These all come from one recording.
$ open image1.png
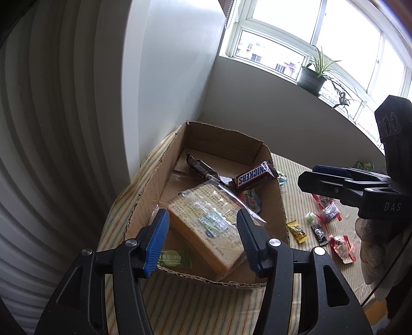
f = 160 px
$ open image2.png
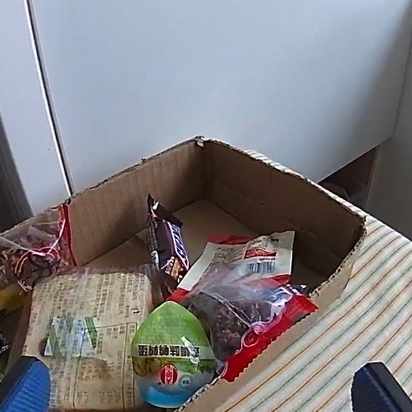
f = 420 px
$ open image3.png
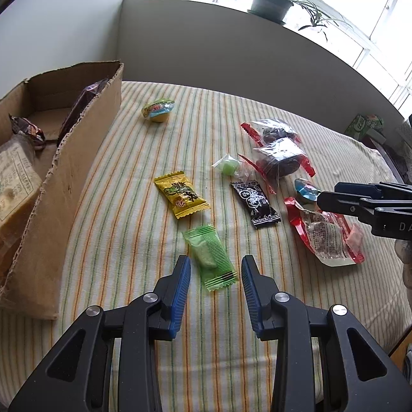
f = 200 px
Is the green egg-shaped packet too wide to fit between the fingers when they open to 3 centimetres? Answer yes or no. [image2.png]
yes
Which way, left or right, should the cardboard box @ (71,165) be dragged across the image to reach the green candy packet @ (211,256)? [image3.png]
right
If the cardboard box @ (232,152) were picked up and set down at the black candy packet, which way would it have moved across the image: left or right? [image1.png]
right
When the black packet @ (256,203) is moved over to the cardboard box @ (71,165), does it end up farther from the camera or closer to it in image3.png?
closer
